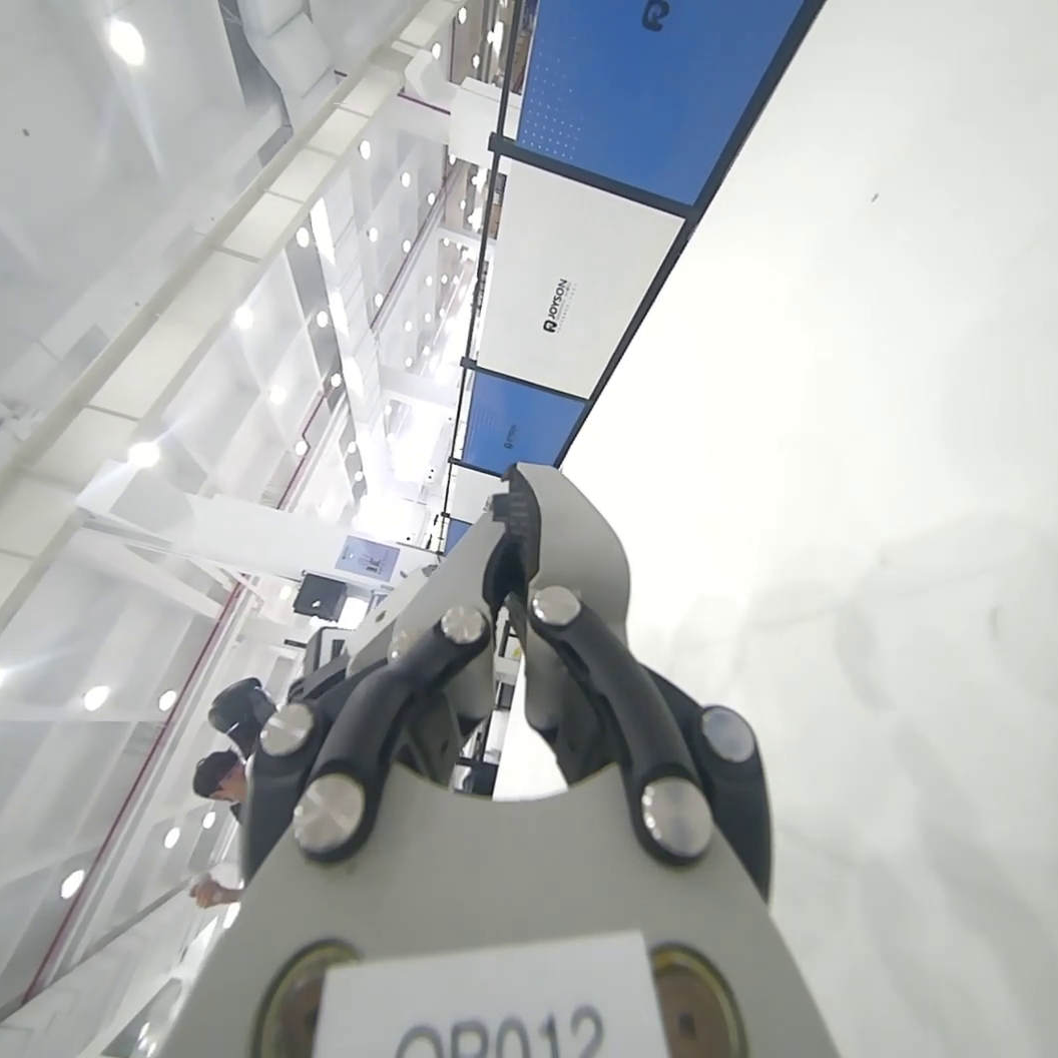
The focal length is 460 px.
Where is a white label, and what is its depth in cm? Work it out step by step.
Pixel: (487, 991)
Edge pixels: (322, 994), (655, 994)
Size in the image = 655 - 322 = 333 px
Physical size ≈ 3.6 cm
Depth = focal length · physical size / size in the image = 460 · 3.6 / 333 = 5.0 cm
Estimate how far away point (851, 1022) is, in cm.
10.8
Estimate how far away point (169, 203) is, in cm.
430.7
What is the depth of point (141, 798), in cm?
508.5
